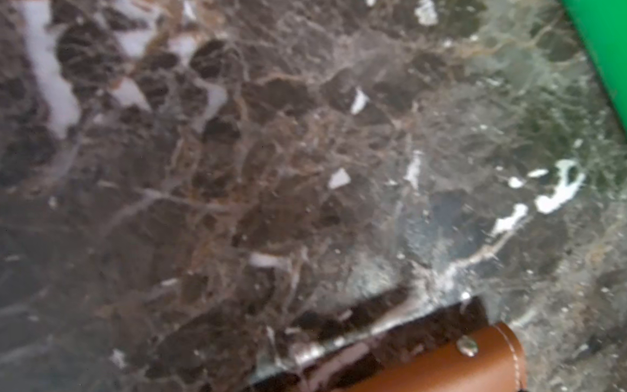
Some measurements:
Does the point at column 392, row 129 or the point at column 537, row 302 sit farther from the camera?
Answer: point at column 537, row 302
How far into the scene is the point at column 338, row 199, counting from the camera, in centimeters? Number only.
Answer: 10.4
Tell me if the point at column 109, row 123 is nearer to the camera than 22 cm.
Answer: Yes
